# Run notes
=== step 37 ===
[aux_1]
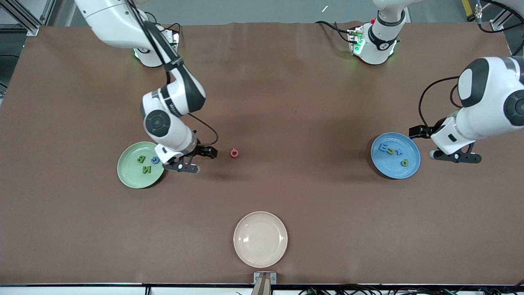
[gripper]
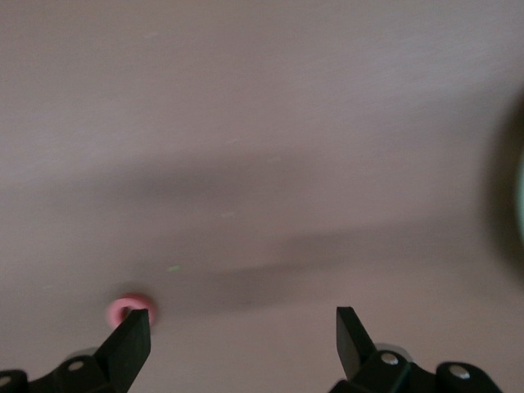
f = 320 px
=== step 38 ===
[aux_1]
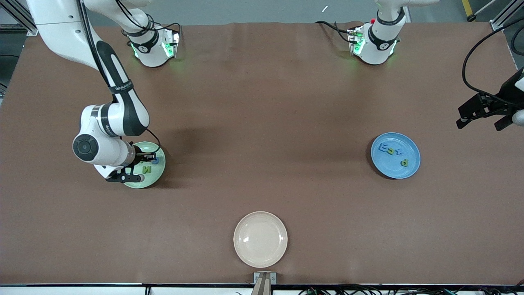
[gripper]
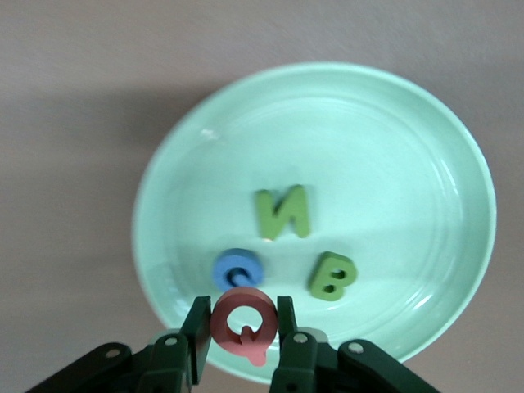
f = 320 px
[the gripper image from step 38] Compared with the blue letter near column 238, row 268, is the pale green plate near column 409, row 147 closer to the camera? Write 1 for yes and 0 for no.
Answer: 1
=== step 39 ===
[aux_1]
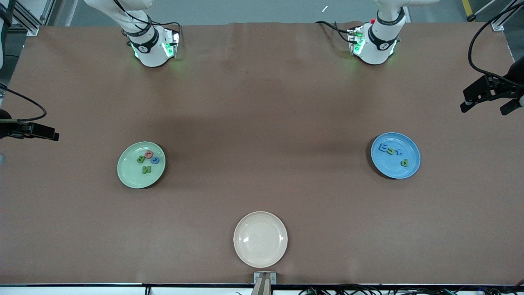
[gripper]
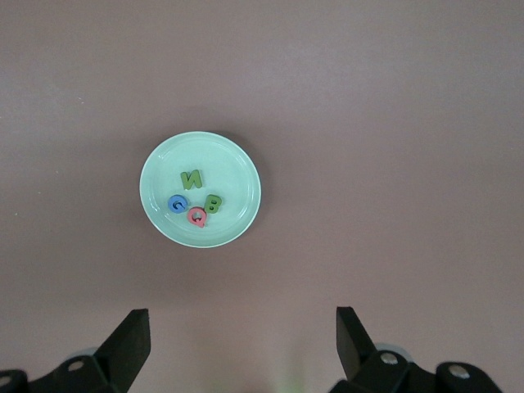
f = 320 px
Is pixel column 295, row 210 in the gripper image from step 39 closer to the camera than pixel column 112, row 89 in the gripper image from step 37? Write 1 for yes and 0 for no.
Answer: 0
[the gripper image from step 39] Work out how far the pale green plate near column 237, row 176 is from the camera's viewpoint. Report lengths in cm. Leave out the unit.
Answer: 53.3
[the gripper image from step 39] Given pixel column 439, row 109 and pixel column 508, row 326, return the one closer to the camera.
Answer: pixel column 439, row 109
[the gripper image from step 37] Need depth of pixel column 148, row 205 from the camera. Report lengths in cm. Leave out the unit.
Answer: 23.3
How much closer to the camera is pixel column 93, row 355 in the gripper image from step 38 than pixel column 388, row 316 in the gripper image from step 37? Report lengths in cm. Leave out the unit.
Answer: 13.1
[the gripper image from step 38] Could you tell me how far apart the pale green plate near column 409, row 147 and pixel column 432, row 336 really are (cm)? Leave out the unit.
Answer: 11.8
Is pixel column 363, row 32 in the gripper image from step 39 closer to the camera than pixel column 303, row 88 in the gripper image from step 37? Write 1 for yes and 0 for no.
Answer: 0
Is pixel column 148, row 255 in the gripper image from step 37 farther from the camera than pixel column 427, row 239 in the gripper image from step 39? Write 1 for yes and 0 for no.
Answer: 0
